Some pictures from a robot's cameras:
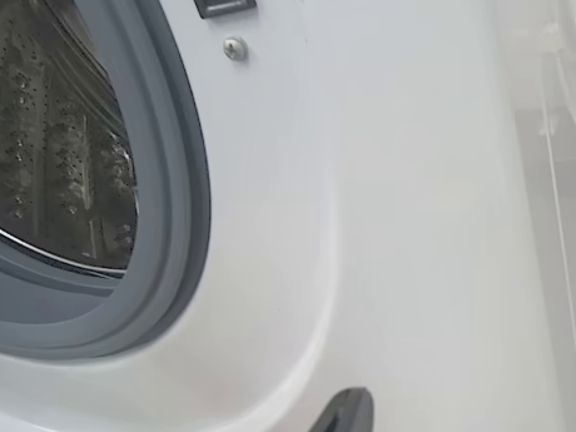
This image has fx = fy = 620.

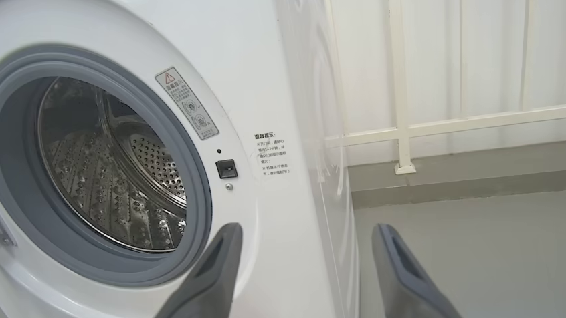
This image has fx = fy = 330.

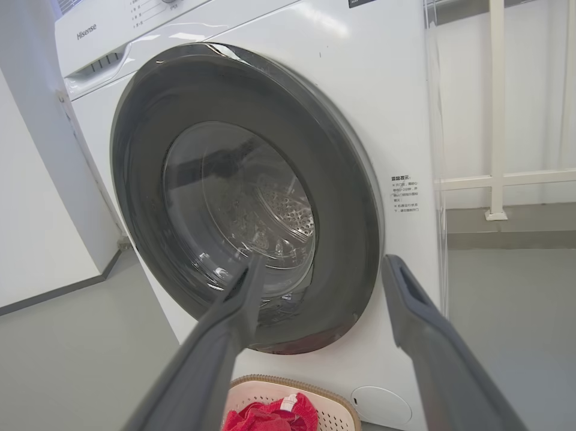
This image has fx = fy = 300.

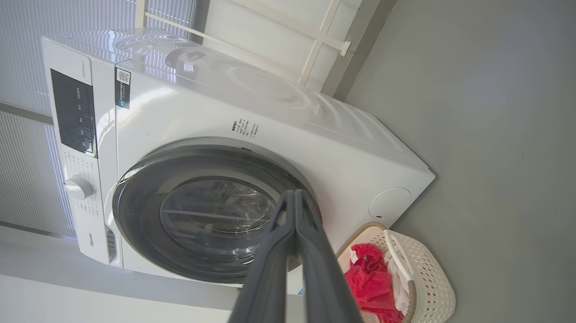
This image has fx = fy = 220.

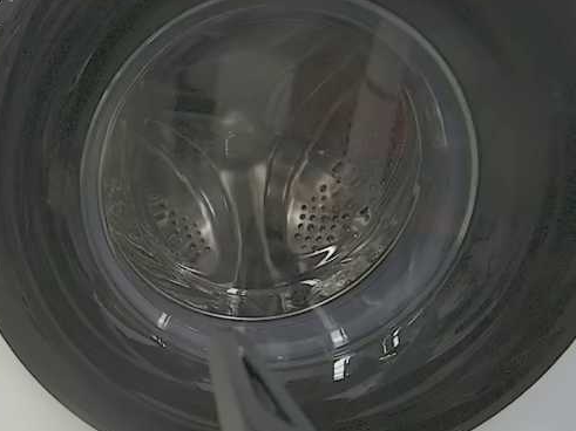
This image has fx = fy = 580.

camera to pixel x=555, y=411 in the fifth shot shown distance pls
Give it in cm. about 52.4 cm
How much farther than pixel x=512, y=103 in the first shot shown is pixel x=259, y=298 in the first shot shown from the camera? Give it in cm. about 11.0 cm
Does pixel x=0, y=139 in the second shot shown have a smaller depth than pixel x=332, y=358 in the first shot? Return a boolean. false
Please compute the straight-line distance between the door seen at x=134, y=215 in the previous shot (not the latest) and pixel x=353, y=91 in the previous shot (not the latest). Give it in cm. about 93.8 cm
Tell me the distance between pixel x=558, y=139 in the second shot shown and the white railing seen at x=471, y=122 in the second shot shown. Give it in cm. about 35.5 cm
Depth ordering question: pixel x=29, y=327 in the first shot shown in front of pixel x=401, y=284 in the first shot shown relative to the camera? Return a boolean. false
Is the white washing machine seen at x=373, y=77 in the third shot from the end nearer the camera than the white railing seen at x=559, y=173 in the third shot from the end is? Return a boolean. true
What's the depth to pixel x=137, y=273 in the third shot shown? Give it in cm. about 152.6 cm
